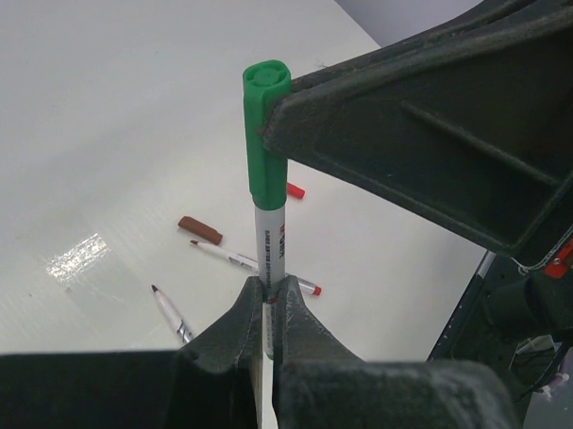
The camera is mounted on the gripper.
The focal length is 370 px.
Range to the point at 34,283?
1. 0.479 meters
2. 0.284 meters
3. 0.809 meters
2
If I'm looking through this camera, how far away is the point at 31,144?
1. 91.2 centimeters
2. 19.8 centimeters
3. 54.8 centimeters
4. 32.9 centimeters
4
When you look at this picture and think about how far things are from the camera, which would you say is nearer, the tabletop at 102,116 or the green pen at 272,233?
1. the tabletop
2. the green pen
2
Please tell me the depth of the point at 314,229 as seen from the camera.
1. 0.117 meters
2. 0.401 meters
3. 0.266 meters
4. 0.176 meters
2
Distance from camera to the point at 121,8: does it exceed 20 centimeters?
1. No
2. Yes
2
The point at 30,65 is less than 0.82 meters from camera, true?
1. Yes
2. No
1
